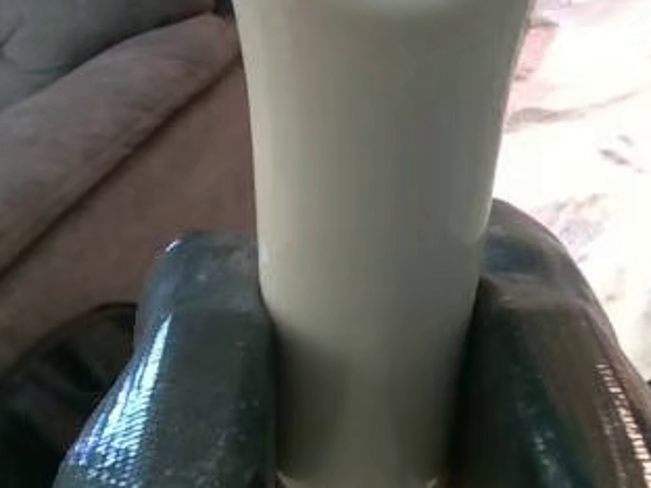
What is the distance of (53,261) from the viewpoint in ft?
2.930

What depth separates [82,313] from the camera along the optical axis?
92.4 centimetres

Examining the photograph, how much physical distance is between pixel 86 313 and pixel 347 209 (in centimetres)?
89.9

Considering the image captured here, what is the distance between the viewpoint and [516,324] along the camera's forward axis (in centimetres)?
7.9

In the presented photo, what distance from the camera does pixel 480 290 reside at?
86mm

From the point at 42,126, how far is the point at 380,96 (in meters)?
0.926

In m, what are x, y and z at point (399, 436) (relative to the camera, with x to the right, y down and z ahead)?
(0.007, 0.019, 0.084)

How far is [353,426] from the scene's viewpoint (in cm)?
8.2

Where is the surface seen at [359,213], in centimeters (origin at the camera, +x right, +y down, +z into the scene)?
(0.3, -0.3, 6.9)

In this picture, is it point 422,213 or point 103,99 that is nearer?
point 422,213

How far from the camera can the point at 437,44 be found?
0.201 ft

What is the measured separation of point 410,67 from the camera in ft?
0.202

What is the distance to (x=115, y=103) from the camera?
38.24 inches

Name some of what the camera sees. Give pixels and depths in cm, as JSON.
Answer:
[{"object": "broom handle", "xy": [391, 142], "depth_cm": 6.5}]

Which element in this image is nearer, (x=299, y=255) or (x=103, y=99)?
(x=299, y=255)

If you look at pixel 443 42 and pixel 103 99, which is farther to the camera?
pixel 103 99

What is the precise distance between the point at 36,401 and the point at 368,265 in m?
0.850
